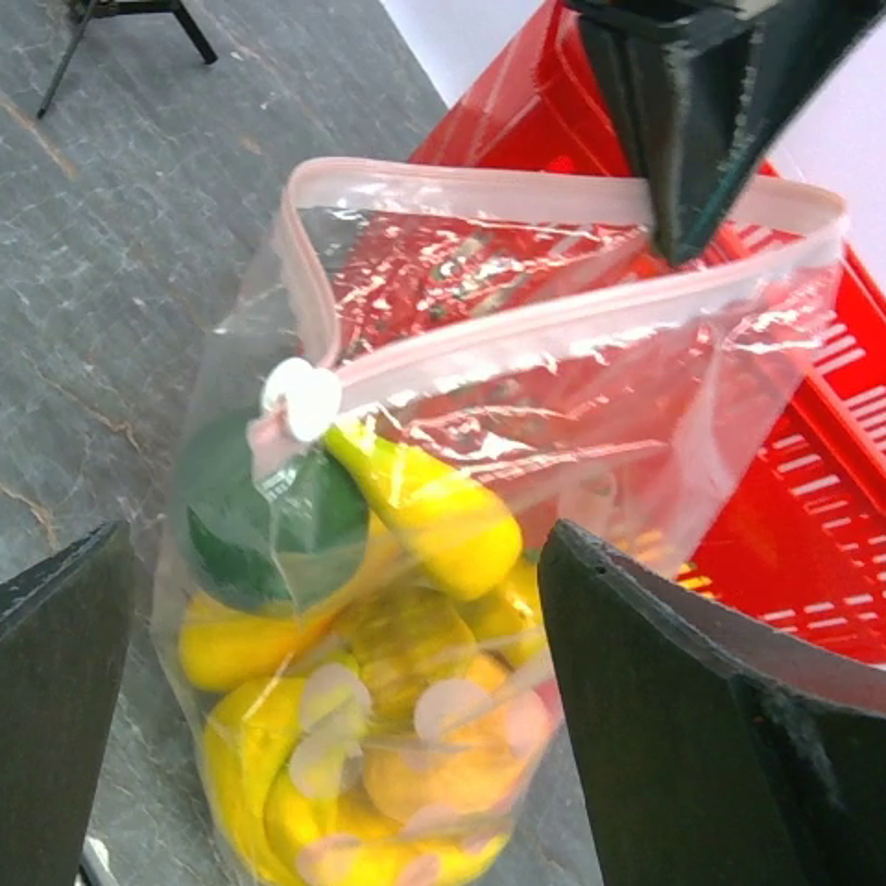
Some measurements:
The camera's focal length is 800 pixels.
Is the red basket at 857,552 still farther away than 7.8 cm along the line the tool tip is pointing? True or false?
True.
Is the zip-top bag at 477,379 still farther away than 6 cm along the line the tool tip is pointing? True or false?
False.
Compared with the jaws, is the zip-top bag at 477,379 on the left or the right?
Right.
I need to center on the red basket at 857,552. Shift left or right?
Right.
